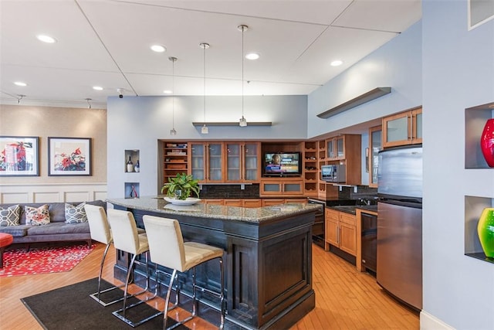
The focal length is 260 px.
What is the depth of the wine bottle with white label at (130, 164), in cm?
554.3
